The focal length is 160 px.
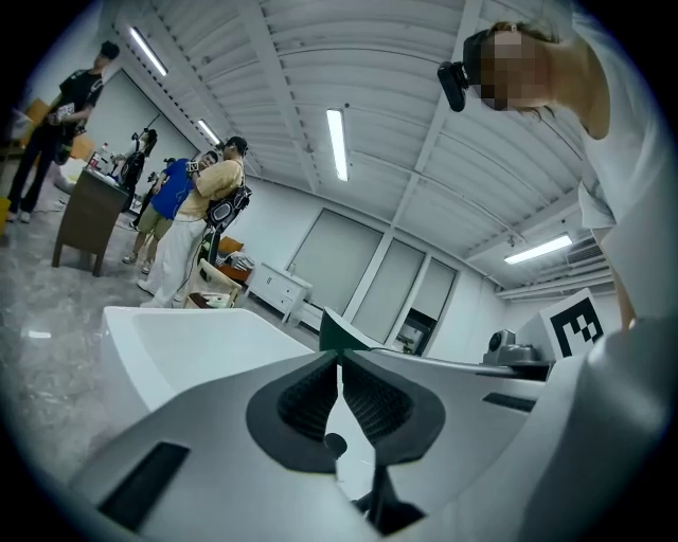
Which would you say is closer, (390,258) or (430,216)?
(430,216)

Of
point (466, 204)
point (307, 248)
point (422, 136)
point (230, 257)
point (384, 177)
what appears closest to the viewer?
point (422, 136)

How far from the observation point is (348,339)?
1.655 metres

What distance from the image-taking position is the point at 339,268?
337.7 centimetres

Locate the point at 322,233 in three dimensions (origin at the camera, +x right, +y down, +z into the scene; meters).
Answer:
(-0.362, -0.888, 3.535)

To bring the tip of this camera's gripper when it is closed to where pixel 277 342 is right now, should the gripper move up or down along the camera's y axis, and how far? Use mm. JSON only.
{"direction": "down", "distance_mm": 324}

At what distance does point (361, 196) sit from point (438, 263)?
7.221 ft

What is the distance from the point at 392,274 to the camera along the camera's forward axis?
323.6 centimetres

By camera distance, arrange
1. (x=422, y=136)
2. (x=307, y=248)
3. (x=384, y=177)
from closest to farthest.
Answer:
(x=422, y=136), (x=384, y=177), (x=307, y=248)

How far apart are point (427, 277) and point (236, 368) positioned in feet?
11.460

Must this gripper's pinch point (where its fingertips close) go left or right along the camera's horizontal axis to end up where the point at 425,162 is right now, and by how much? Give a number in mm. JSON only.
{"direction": "right", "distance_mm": 1044}

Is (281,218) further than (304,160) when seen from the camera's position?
Yes

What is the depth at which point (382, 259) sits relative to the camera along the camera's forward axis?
10.773 ft

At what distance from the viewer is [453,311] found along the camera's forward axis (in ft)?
9.427

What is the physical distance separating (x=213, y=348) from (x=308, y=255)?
2.975 m

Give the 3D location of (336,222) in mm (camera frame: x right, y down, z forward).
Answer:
(-53, -1142, 3557)

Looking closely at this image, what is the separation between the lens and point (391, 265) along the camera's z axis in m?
3.271

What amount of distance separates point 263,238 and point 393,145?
3249mm

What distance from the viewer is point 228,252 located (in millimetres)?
3336

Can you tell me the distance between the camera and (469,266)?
2.901 meters

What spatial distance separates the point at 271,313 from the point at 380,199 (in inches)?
119.21

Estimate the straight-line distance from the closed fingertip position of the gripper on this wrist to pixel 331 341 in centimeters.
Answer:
178.5

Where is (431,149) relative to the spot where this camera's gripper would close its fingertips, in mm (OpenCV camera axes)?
(1124, -1555, 1391)

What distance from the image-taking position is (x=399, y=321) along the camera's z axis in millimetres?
3017

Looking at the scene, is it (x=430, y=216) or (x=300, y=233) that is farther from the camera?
(x=300, y=233)

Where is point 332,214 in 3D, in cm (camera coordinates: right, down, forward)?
(-15.2, -136.4, 360.0)

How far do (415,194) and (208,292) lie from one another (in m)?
2.977
